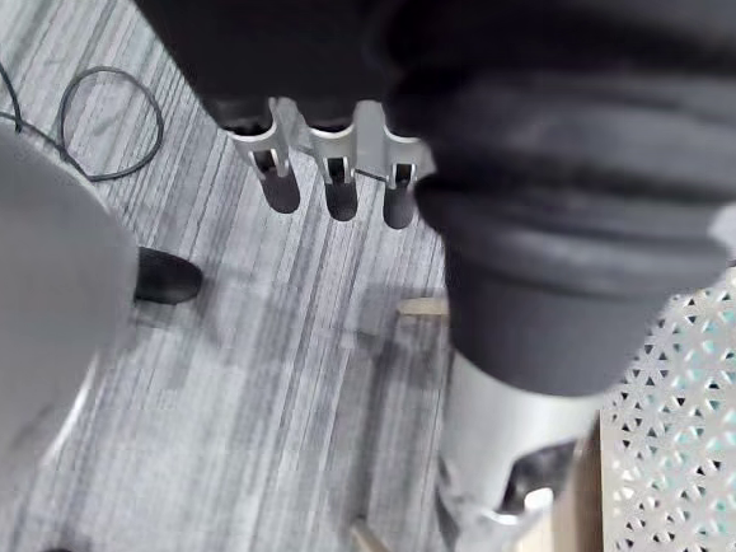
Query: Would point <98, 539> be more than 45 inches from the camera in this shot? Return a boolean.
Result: false
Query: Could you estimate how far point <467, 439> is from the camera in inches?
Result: 3.0 inches
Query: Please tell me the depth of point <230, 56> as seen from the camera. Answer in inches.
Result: 3.1 inches
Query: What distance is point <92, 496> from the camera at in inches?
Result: 20.4 inches
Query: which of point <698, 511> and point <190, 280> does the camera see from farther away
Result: point <190, 280>
